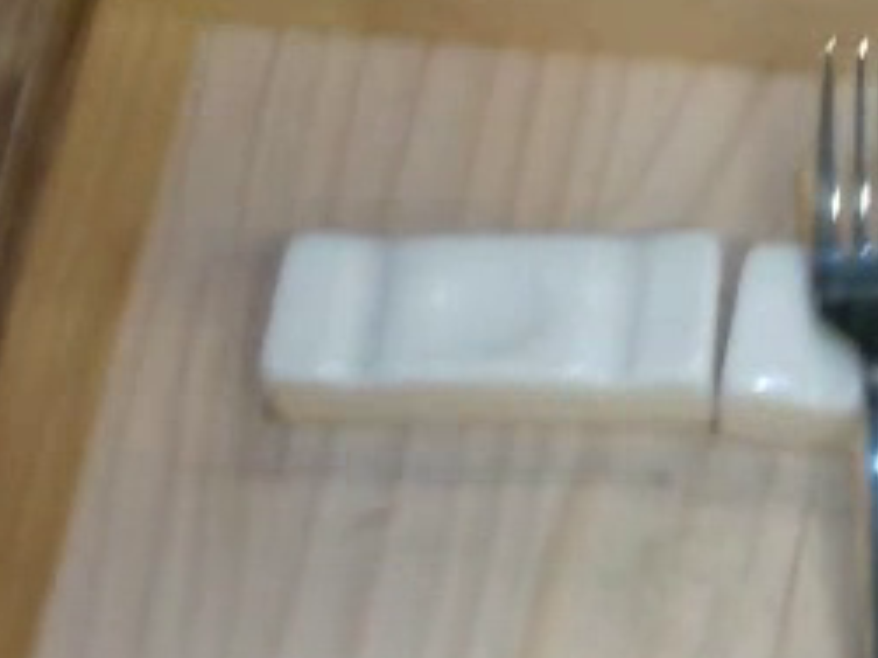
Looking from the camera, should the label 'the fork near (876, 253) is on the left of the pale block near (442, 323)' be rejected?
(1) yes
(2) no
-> (1) yes
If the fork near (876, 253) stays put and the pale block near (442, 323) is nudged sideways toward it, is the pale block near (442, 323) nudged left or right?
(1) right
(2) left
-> (1) right
